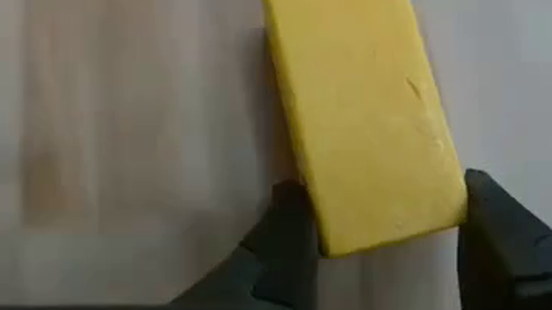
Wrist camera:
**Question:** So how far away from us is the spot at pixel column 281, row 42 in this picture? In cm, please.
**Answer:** 9.7 cm

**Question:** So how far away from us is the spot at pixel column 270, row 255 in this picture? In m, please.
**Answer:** 0.073 m

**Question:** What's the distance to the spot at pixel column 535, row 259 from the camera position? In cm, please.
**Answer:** 6.8 cm

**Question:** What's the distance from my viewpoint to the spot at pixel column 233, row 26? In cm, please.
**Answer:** 13.3 cm

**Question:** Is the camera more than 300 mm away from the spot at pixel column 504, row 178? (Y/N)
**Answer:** N

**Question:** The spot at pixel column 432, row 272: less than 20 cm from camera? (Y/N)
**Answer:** Y

